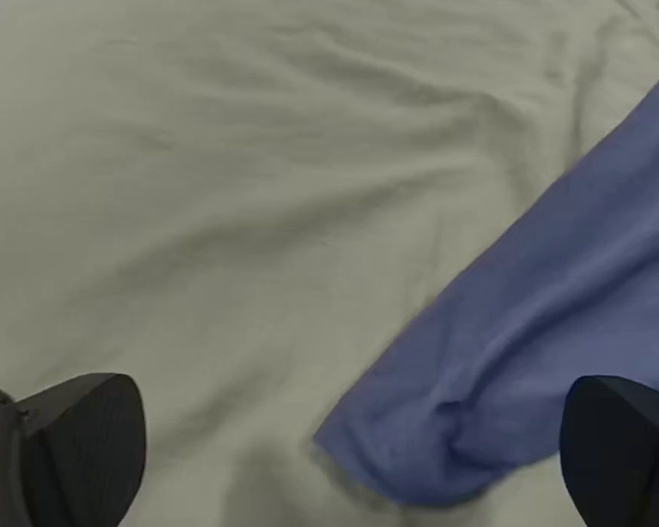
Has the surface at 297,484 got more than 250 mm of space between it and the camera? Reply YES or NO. NO
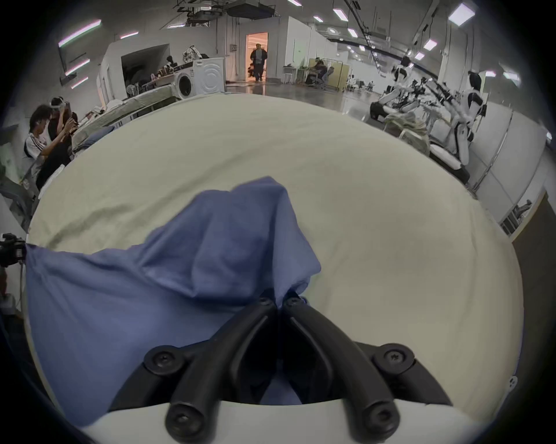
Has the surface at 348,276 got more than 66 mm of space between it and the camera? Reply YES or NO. YES
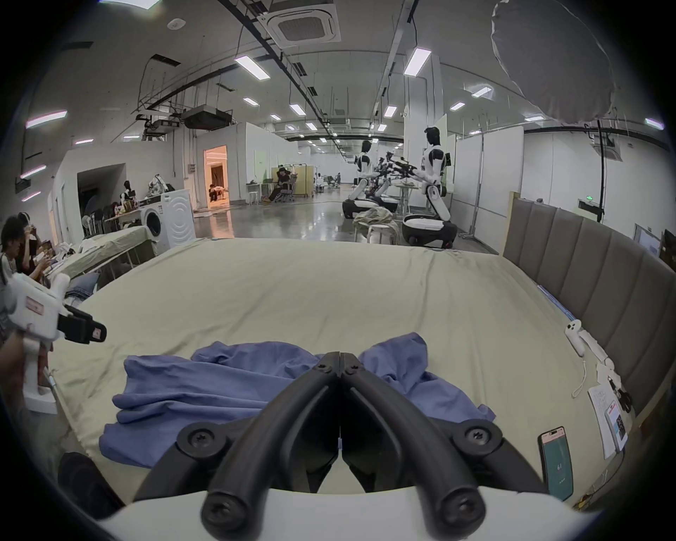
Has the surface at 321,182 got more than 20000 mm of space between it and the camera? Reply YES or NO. NO
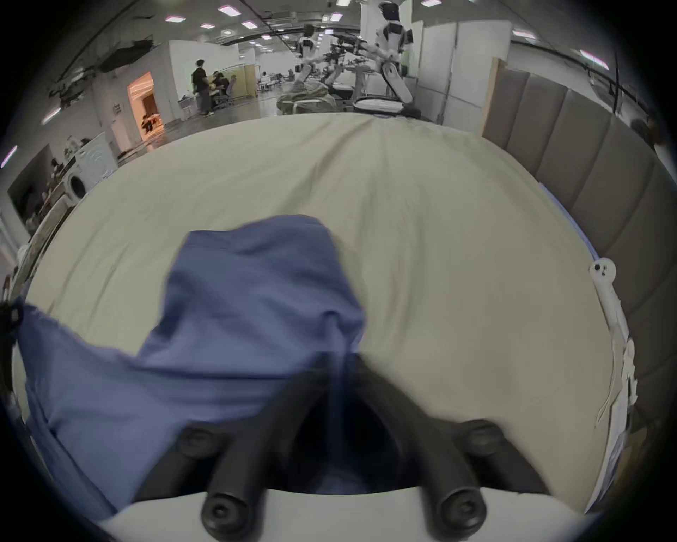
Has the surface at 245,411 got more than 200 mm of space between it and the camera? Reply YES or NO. NO
